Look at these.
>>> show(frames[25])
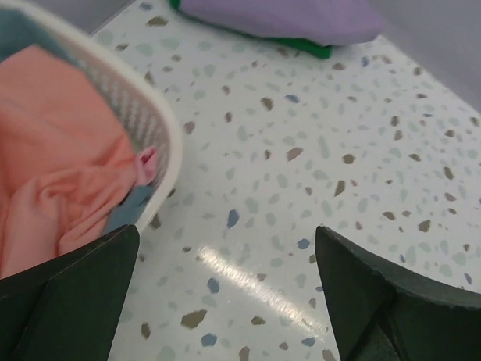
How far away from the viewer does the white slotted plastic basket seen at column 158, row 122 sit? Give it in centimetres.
Roughly 26.4 cm.
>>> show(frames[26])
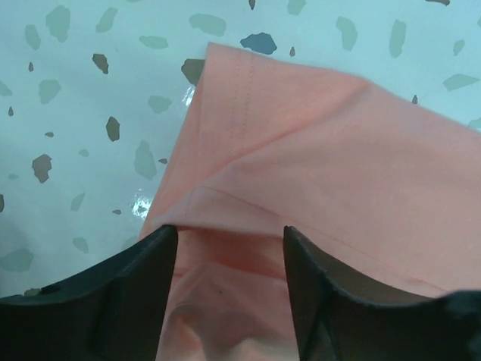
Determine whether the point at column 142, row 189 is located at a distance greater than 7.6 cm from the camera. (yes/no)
Yes
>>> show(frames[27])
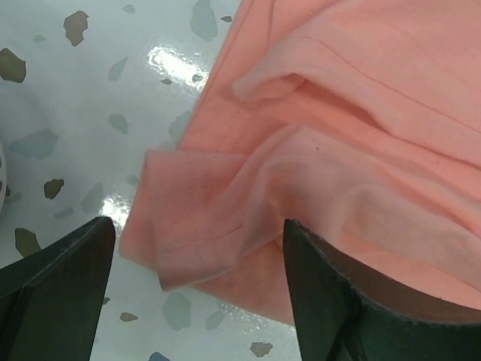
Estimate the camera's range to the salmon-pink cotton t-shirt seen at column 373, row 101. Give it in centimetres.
The depth is 18.6 cm.
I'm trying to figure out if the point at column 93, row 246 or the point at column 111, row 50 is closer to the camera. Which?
The closer one is the point at column 93, row 246.
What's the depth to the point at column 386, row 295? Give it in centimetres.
Somewhere near 8.1 cm.
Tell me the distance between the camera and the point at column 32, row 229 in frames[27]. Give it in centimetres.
The point at column 32, row 229 in frames[27] sits about 19.5 cm away.
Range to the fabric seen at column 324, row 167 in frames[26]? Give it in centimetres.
Around 16.3 cm.
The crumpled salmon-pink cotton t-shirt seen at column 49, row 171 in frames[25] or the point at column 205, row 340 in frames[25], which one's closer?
the crumpled salmon-pink cotton t-shirt seen at column 49, row 171 in frames[25]
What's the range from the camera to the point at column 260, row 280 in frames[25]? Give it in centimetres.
Looks like 32.6 cm.
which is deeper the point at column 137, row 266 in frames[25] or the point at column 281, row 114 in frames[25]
The point at column 281, row 114 in frames[25] is more distant.
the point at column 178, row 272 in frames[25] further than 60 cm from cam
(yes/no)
No
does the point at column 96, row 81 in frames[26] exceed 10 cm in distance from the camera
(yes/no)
Yes
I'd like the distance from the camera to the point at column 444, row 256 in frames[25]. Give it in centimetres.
Maybe 40.3 cm.
